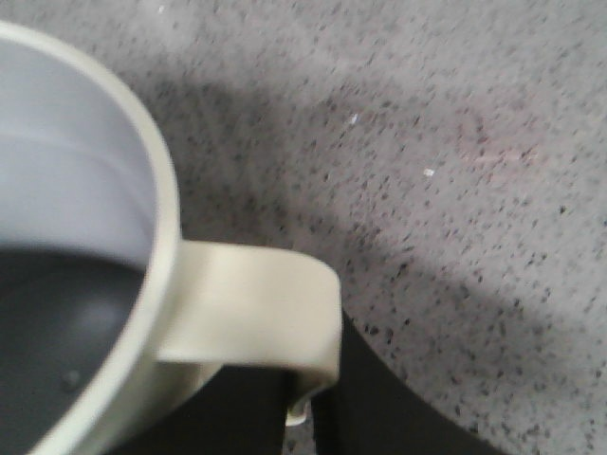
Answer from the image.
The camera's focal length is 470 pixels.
The camera sees the surface at (278,18) at a depth of 216 mm.
The surface at (17,31) is at a depth of 89 mm.
The image puts the surface at (108,437) at a depth of 73 mm.
